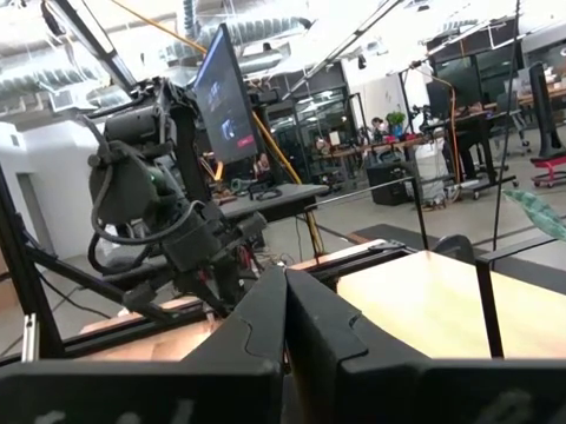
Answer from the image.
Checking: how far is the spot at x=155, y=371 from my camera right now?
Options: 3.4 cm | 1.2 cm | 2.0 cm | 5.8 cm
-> 3.4 cm
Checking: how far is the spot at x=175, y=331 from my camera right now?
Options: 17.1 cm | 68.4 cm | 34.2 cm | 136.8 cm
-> 68.4 cm
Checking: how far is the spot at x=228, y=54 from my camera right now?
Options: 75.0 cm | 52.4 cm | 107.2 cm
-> 107.2 cm
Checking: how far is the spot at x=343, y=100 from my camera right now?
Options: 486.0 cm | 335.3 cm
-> 486.0 cm
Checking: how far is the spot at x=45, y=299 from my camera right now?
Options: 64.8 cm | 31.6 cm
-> 64.8 cm
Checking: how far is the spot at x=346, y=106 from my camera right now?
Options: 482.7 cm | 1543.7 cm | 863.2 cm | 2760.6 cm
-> 482.7 cm
